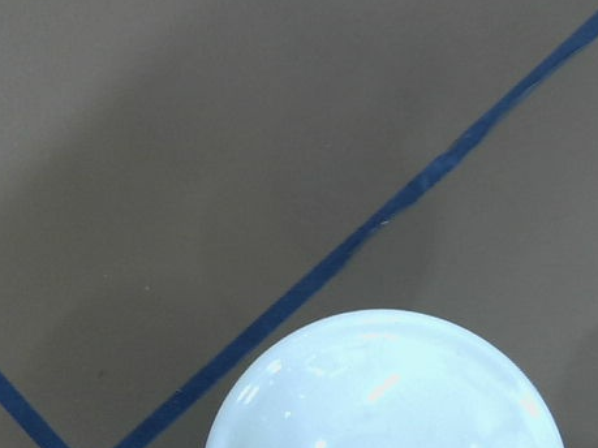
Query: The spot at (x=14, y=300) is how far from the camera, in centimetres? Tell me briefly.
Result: The distance between the lens and the spot at (x=14, y=300) is 29.9 centimetres.
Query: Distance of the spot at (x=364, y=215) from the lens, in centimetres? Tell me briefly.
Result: The depth of the spot at (x=364, y=215) is 29.4 centimetres.
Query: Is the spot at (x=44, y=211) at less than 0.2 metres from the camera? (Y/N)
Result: N
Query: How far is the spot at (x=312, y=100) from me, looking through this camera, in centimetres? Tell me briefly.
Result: The range from the camera to the spot at (x=312, y=100) is 29.8 centimetres.
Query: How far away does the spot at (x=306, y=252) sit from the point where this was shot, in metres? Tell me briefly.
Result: The camera sees the spot at (x=306, y=252) at a depth of 0.295 metres.
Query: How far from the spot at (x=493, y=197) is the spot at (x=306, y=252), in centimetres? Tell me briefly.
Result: Measured in 3D, the distance from the spot at (x=306, y=252) to the spot at (x=493, y=197) is 9.5 centimetres.
